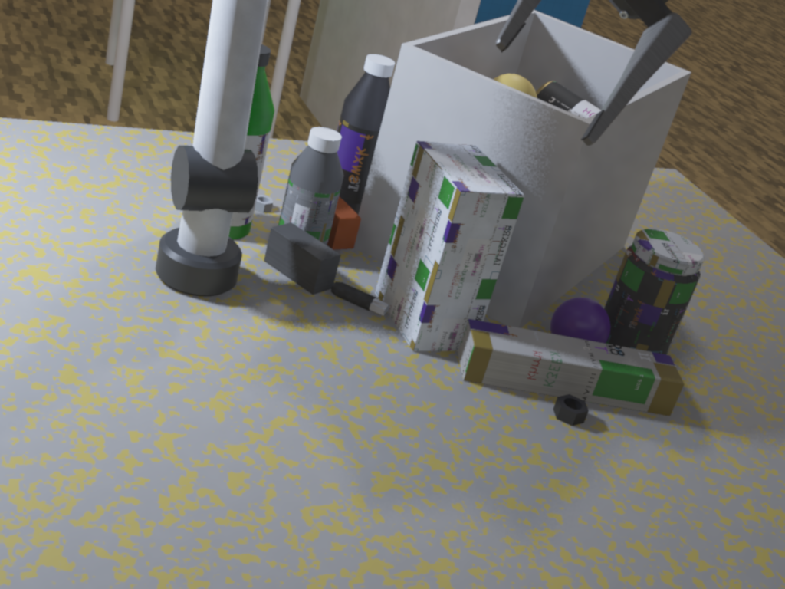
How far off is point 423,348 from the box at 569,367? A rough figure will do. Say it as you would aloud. Thirteen centimetres
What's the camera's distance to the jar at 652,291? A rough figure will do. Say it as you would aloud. One hundred nine centimetres
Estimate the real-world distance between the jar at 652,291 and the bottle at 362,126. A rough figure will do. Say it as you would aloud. Thirty-five centimetres
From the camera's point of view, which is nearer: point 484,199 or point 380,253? Point 484,199
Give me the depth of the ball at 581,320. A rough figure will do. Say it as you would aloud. One hundred eight centimetres
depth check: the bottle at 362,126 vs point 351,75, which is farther Point 351,75
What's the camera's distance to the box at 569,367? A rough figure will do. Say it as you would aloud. One hundred three centimetres
